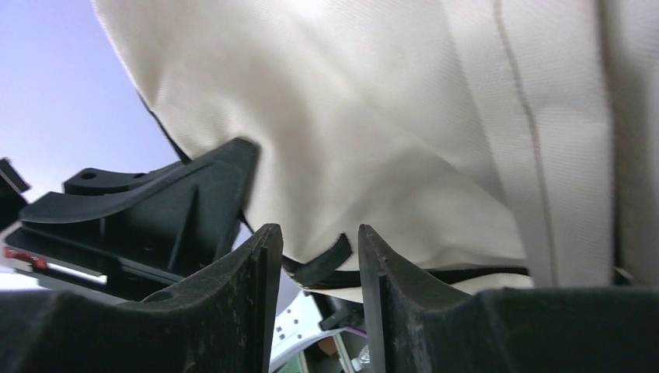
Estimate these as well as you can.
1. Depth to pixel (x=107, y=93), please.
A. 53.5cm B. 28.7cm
A
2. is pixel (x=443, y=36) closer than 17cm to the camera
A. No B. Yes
B
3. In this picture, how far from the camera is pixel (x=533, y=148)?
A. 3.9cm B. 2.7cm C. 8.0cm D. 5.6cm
C
